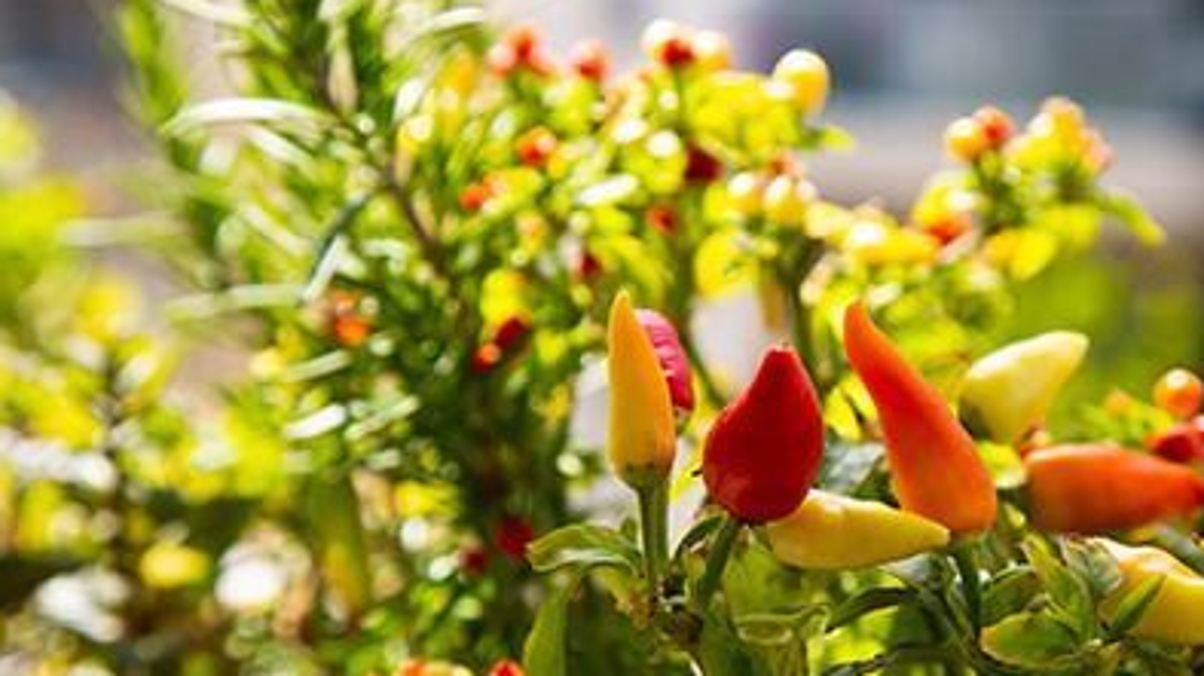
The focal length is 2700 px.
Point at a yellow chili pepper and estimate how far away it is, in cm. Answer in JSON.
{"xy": [1187, 601], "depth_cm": 44.6}
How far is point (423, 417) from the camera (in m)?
0.559
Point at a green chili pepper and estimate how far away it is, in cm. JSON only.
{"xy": [1019, 383], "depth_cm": 50.6}
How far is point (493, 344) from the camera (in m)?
0.564
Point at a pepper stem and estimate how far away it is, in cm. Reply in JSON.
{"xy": [655, 533], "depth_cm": 44.0}
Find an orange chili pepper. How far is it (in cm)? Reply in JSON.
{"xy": [921, 435], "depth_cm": 44.9}
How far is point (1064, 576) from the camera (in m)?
0.441
